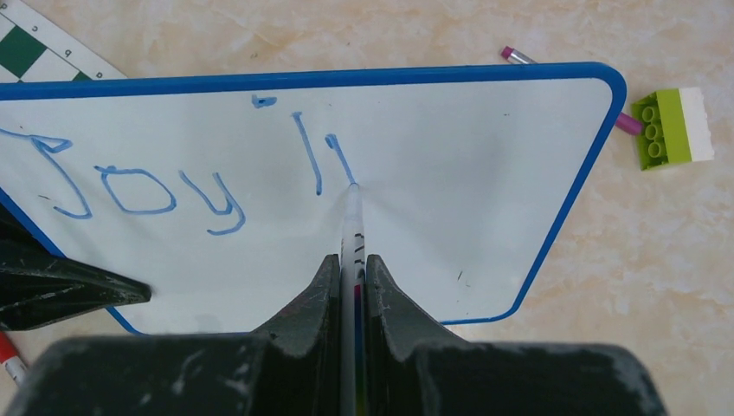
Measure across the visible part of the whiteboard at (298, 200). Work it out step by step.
Physical size ≈ 29.7 cm
Opposite edges: (13, 212), (578, 190)
Apparent size = sqrt((578 - 13)^2 + (212 - 190)^2) = 565 px
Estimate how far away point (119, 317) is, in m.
0.268
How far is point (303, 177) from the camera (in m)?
0.185
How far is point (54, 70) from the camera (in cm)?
33.4
